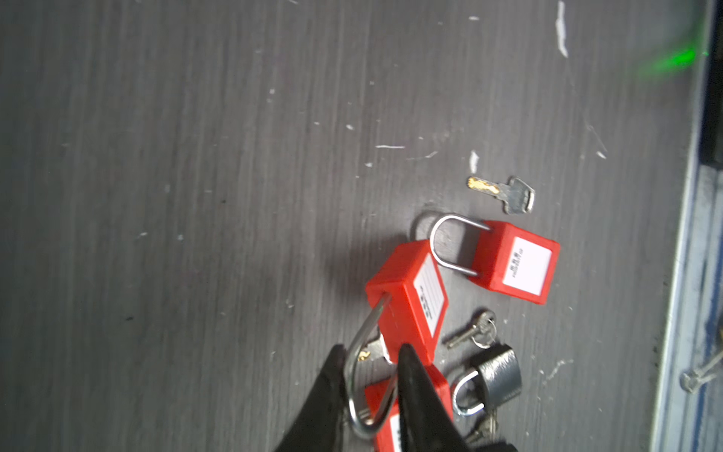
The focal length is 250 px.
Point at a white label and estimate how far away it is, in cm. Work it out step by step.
Pixel: (528, 264)
Endpoints: (520, 289), (534, 243)
Apparent size = sqrt((534 - 520)^2 + (289 - 243)^2) = 48 px
Physical size ≈ 2.7 cm
Depth = focal length * physical size / apparent size = 250 * 2.7 / 48 = 14.1 cm
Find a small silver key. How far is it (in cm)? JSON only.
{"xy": [516, 193], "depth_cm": 17.1}
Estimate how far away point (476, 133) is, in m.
0.16
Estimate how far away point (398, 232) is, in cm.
15.0
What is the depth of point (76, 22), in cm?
10.5
